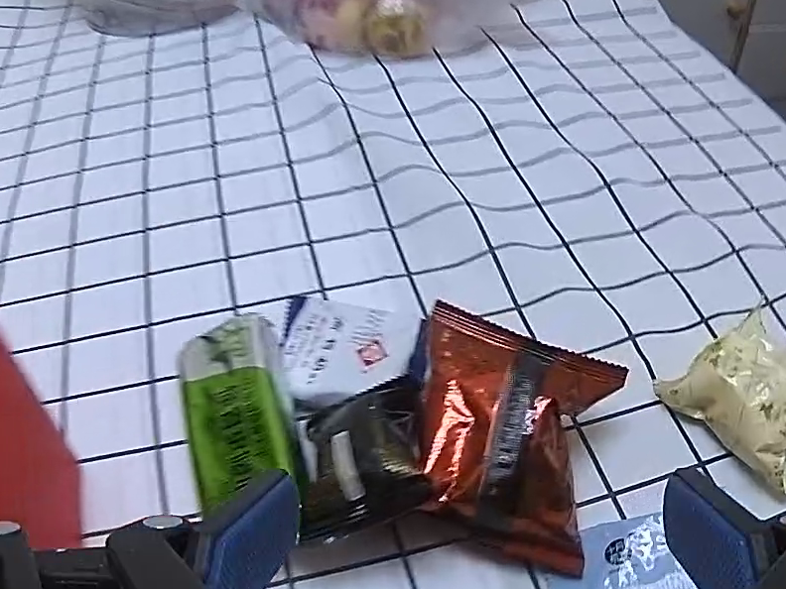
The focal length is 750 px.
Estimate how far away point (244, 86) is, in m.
0.501
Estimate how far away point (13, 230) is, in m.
0.387
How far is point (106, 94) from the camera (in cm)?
48.8
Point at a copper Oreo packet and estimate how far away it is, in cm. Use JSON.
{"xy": [498, 393], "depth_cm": 28.0}
